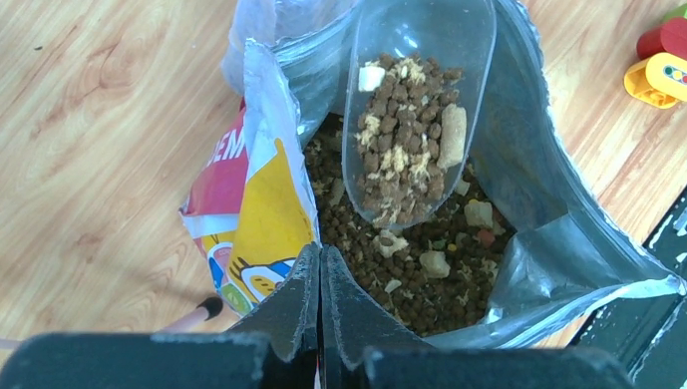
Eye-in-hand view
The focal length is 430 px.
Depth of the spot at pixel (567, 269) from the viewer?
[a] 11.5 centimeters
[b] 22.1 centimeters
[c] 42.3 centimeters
[b]
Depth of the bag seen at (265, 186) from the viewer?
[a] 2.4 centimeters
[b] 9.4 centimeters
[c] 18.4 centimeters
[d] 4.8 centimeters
[c]
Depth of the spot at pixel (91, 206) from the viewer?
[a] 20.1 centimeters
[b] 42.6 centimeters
[b]
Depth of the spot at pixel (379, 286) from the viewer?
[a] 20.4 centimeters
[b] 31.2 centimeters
[b]
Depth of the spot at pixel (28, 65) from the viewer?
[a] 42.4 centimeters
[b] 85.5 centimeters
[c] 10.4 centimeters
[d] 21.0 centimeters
[a]
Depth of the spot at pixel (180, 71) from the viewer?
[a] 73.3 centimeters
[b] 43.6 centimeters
[b]
